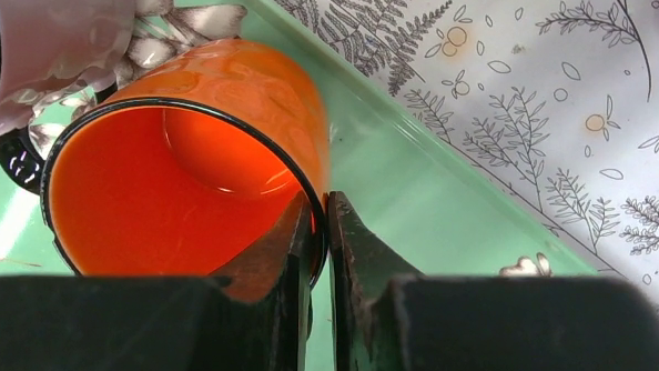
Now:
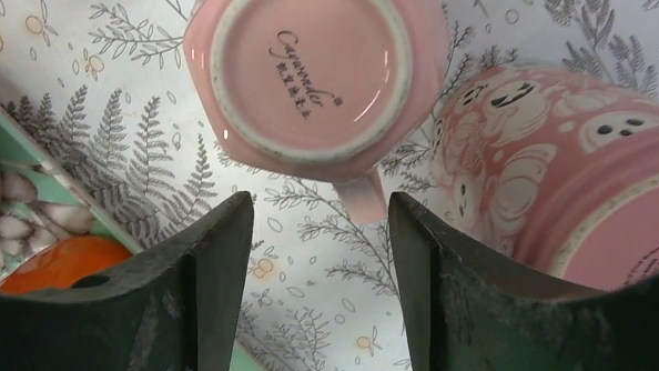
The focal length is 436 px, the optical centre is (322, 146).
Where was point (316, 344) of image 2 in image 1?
[531, 139]
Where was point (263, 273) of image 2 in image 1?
[455, 49]
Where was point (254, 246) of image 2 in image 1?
[440, 11]
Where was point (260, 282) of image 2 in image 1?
[451, 63]
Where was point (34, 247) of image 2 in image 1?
hidden
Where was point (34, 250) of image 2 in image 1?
hidden
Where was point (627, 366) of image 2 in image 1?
on the gripper
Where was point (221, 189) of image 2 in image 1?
out of view
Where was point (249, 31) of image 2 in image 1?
out of view
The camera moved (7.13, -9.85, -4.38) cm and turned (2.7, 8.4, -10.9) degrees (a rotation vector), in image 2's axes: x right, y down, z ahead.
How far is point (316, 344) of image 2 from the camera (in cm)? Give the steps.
Same point in image 1: (531, 139)
Lens distortion: small
With the camera's turn undone = (531, 139) rotated by (-2.7, -8.4, 10.9) degrees = (454, 191)
Disparity in y = 191 - 344 = -153 px
Pixels from centre = 191 - 146 = 45 px
Depth = (focal length · move down - pixels from centre · move ahead) / disparity = (436 · (-9.85) - 45 · (-4.38)) / (-153) = (-4294.6 - (-197.1)) / (-153) = -4097.5 / (-153) = 26.8 cm
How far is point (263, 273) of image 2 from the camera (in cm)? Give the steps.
Same point in image 1: (455, 49)
Lens distortion: small
With the camera's turn undone = (455, 49) rotated by (-2.7, -8.4, 10.9) degrees = (400, 93)
Disparity in y = 93 - 273 = -180 px
Pixels from centre = 93 - 146 = -53 px
Depth = (focal length · move down - pixels from centre · move ahead) / disparity = (436 · (-9.85) - (-53) · (-4.38)) / (-180) = (-4294.6 - 232.14) / (-180) = -4526.74 / (-180) = 25.1 cm
